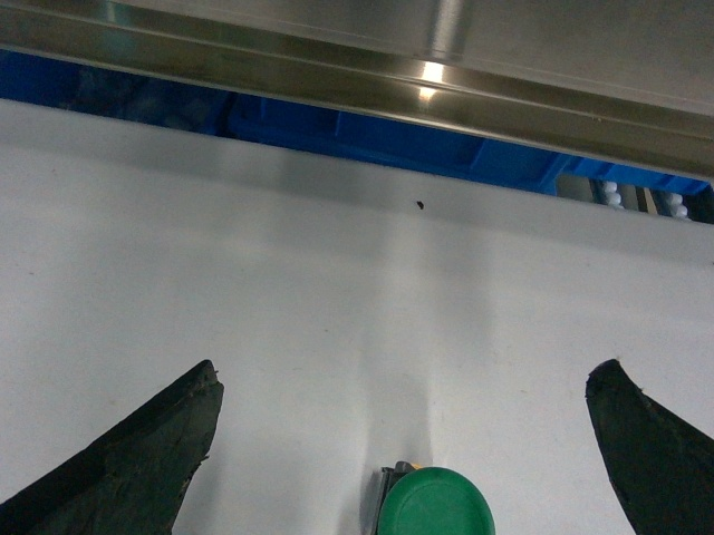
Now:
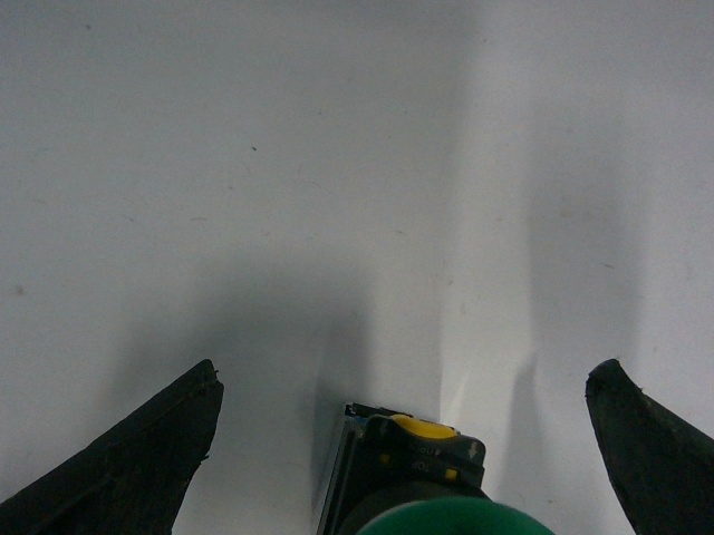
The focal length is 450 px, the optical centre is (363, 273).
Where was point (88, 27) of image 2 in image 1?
[246, 269]
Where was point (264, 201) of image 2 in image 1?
[336, 358]
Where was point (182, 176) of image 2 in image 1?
[292, 345]
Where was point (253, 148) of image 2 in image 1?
[330, 330]
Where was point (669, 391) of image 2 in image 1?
[578, 471]
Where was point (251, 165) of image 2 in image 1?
[329, 339]
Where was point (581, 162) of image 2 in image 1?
[511, 333]
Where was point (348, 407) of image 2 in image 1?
[385, 477]
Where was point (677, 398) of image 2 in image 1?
[584, 476]
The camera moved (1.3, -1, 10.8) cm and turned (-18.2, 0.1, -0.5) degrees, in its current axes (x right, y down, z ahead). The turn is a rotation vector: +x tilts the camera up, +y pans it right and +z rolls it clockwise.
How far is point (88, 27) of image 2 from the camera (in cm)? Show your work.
Same point in image 1: (246, 269)
Lens distortion: small
Without the rotation = (246, 269) rotated by (18.2, -0.1, 0.5) degrees = (239, 119)
Shift in x = 239 − 88 = 151 px
Pixels from centre = 239 − 363 = -124 px
Depth = (focal length × move right − pixels from centre × move ahead) ÷ shift = (450 × 1.3 − (-124) × 10.8) ÷ 151 = (585 − (-1339.2)) ÷ 151 = 1924.2 ÷ 151 = 12.7 cm
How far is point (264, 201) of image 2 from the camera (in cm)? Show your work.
Same point in image 1: (336, 358)
Lens distortion: small
Without the rotation = (336, 358) rotated by (18.2, -0.1, 0.5) degrees = (335, 213)
Shift in x = 335 − 264 = 71 px
Pixels from centre = 335 − 363 = -28 px
Depth = (focal length × move right − pixels from centre × move ahead) ÷ shift = (450 × 1.3 − (-28) × 10.8) ÷ 71 = (585 − (-302.4)) ÷ 71 = 887.4 ÷ 71 = 12.5 cm
